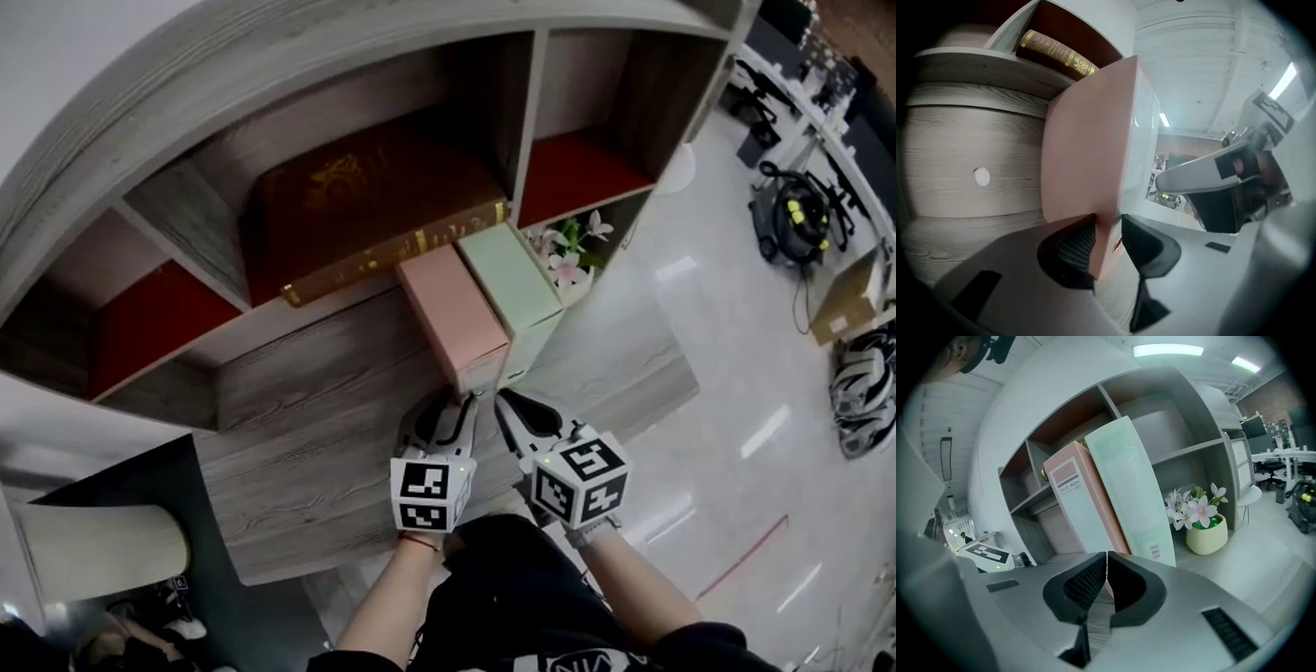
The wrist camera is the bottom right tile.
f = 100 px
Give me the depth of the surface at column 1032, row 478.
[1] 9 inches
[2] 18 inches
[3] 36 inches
[2]
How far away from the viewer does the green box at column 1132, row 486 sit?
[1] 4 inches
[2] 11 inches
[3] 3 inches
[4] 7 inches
[1]
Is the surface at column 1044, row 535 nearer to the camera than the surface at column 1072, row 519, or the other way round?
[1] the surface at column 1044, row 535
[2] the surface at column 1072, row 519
[2]
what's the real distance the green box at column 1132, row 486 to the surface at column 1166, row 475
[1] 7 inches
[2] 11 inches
[2]
